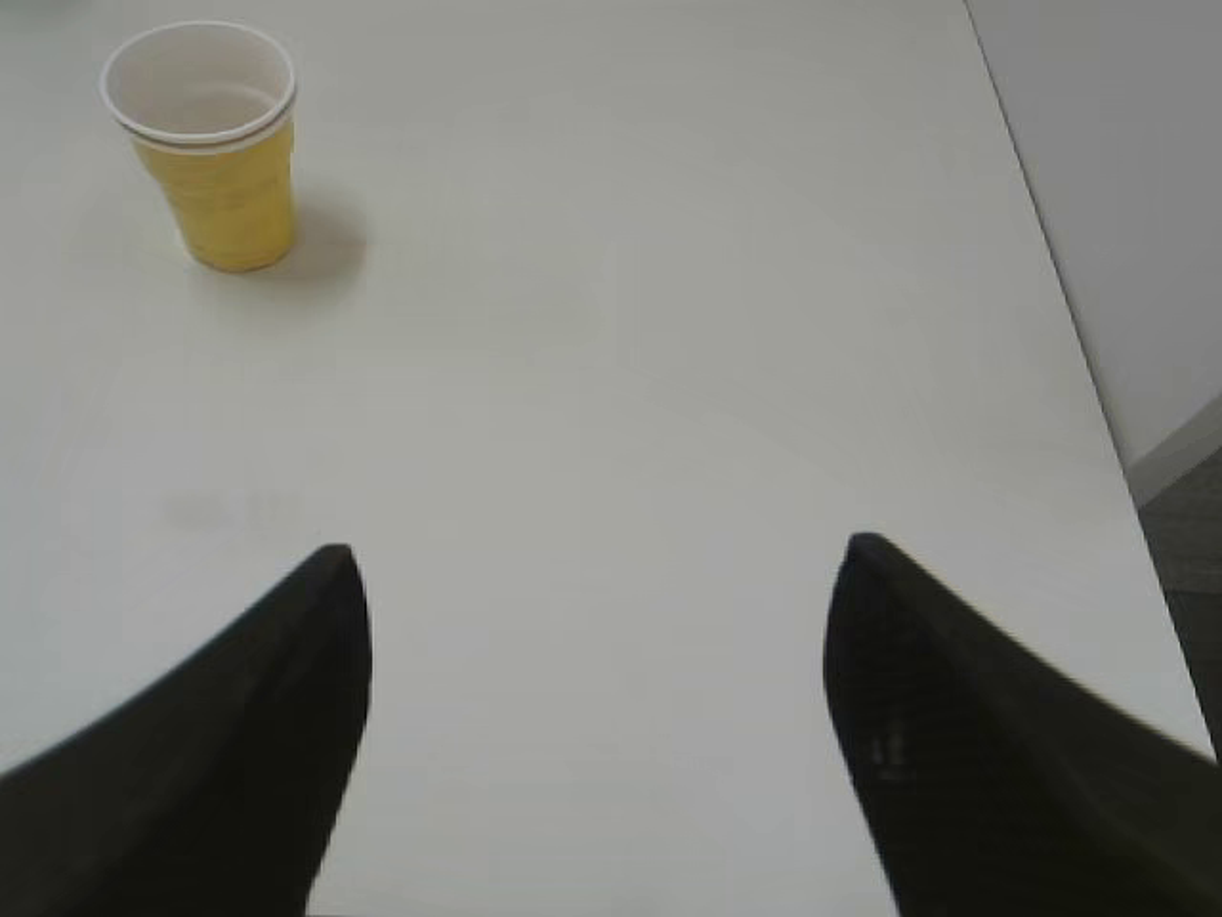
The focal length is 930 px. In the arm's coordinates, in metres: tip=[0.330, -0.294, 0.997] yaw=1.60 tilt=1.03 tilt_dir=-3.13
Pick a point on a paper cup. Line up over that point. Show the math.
Paper cup: at (203, 144)
Spot straight below the gripper: (571, 899)
Error right in the image ~ -0.138 m
Error up in the image ~ 0.236 m
Image right, in the arm's axes = (cos(yaw), sin(yaw)) = (cos(1.60), sin(1.60)) = (-0.029, 1.000)
Image up, in the arm's axes = (-sin(yaw), cos(yaw)) = (-1.000, -0.029)
Move = error right * image right + error up * image up = -0.138 * (-0.029, 1.000) + 0.236 * (-1.000, -0.029) = (-0.232, -0.145) m
New position = tip + move = (0.330, -0.294) + (-0.232, -0.145) = (0.098, -0.439) m
Length of the move = sqrt((-0.232)**2 + (-0.145)**2) = 0.274 m
Lined up before the move (within 0.02 m)? 0.274 >= 0.02, so no
